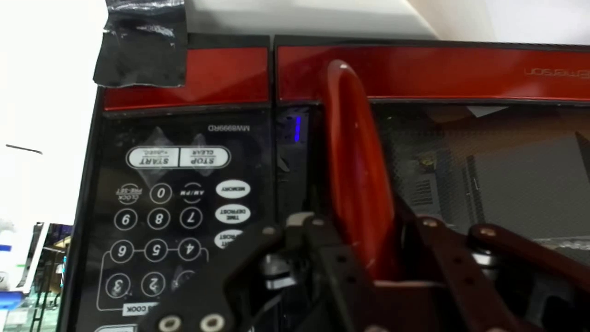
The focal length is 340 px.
[INFO] closer to viewer pixel <329, 262> vs the microwave door at <479, 157>: Pixel <329, 262>.
[INFO] pixel <179, 274> distance to camera: 0.164 m.
[INFO] pixel <301, 94> range from camera: 0.189 m.
[INFO] estimated 3D distance, pixel <301, 94> to the microwave door at <479, 157>: 0.110 m.
[INFO] distance from camera to pixel <494, 187>: 0.192 m.
[INFO] pixel <424, 158> camera distance: 0.194 m.
